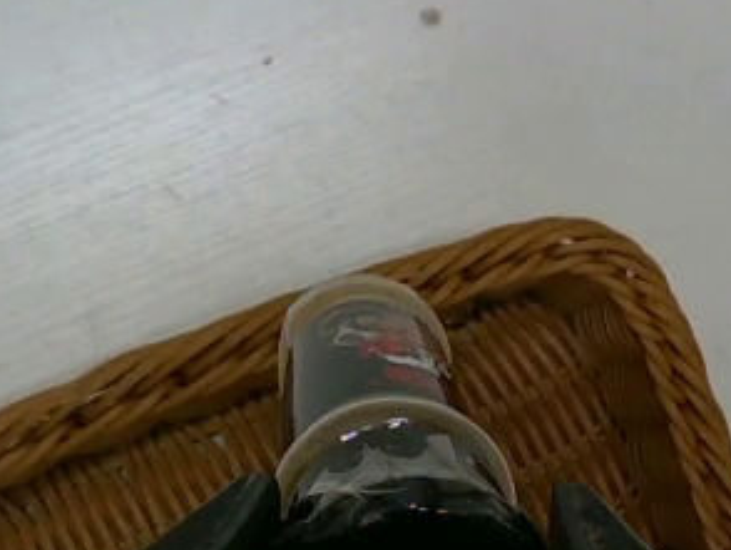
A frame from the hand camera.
| more distant: the spot at x=555, y=536 or the spot at x=304, y=190 | spot at x=304, y=190 |
| the spot at x=652, y=158 depth estimate (cm) | 33.7 |
| depth of the spot at x=707, y=257 (cm) | 33.7 |
| line length the spot at x=652, y=158 to the spot at x=555, y=536 (cm) | 24.0 |
| true distance the spot at x=304, y=190 to the spot at x=707, y=257 (cm) | 14.1 |
| the spot at x=120, y=471 distance to camera (cm) | 31.0 |
